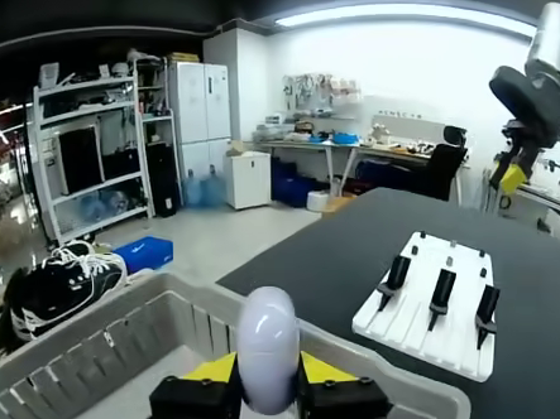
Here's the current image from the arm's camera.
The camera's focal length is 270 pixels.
Estimate the camera's range to the spot at pixel (355, 182).
[A] 1.52 m
[B] 10.29 m
[C] 2.88 m
[D] 5.44 m
[C]
Give me the depth of the spot at pixel (419, 169).
[A] 2.00 m
[B] 1.26 m
[C] 3.20 m
[A]
Between the spot at pixel (167, 221) and the spot at pixel (65, 254), what's closest to the camera?
[A] the spot at pixel (167, 221)
[B] the spot at pixel (65, 254)
[B]
Find the depth of the spot at pixel (477, 284).
[A] 0.29 m
[B] 0.55 m
[A]
If I'm looking through this camera, how far away is the spot at pixel (79, 203)?
[A] 2.32 m
[B] 1.53 m
[C] 3.53 m
[A]
Please tell me the depth of the spot at pixel (221, 37) as seen from the camera.
[A] 5.80 m
[B] 10.01 m
[C] 17.28 m
[D] 3.36 m
[D]
